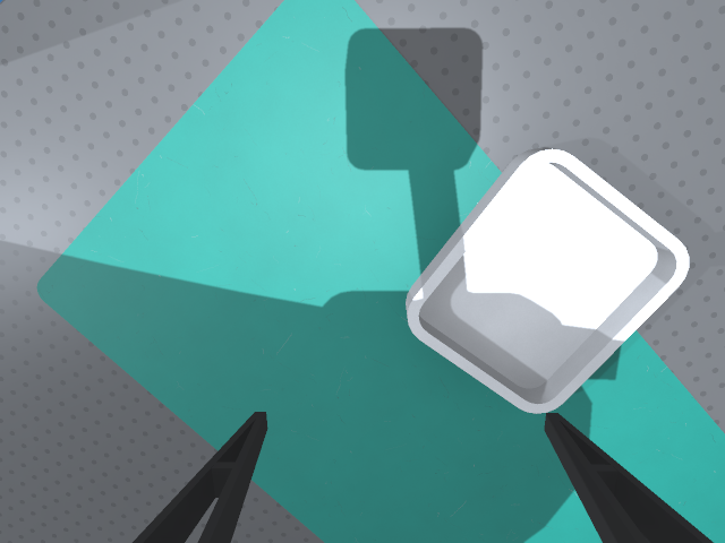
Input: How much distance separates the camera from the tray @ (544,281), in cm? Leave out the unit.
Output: 25.6
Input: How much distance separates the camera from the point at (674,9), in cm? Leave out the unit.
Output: 21.9
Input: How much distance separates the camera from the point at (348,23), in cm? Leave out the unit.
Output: 22.7
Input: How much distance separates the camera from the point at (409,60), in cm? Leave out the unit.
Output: 23.1
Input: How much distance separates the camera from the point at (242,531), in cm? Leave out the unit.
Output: 32.1
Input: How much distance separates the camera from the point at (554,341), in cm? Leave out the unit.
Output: 26.6
